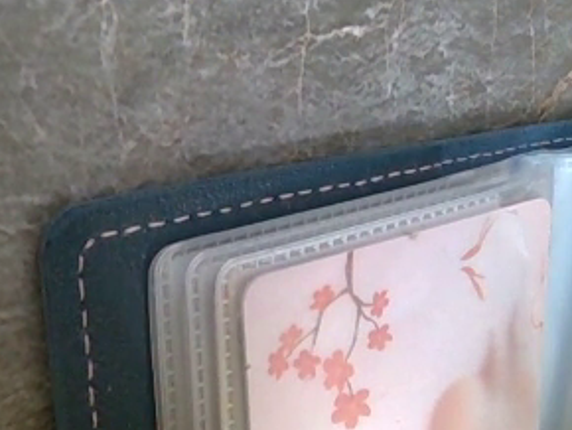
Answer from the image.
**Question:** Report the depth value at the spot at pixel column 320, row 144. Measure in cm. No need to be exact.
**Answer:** 10cm

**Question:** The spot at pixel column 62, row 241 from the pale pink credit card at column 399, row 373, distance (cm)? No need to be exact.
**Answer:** 5cm

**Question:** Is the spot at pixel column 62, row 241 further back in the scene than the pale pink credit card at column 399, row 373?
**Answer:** No

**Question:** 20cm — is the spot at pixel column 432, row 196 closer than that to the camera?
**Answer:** Yes

